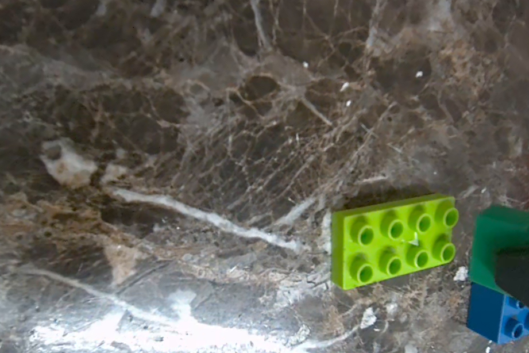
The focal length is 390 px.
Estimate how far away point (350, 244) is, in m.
0.167
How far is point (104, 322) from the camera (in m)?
0.144
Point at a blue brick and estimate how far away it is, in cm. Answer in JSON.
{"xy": [501, 317], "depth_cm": 20.3}
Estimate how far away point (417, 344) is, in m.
0.212
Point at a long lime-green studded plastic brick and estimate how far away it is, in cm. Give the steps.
Position in the image: (393, 238)
Endpoints: (387, 203), (400, 275)
Apparent size = sqrt((400 - 387)^2 + (275 - 203)^2) = 73 px
Actual size: about 3.1 cm
Depth = focal length * actual size / apparent size = 390 * 3.1 / 73 = 16.6 cm
